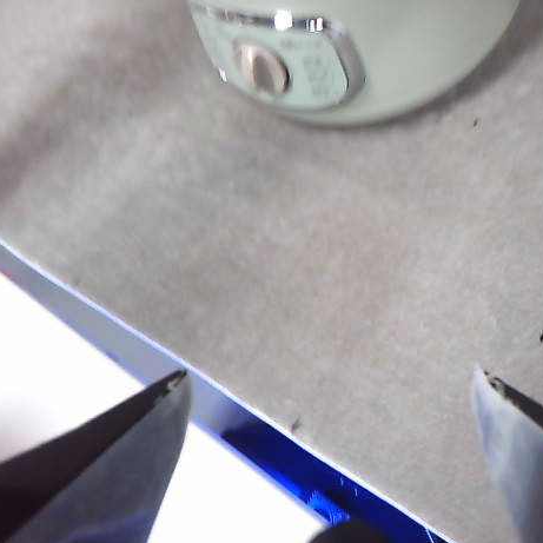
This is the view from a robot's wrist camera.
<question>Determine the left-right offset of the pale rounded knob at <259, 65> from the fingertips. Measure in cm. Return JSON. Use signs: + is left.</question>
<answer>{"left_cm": 5.0}</answer>
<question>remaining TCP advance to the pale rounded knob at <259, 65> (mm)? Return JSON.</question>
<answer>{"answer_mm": 238}</answer>
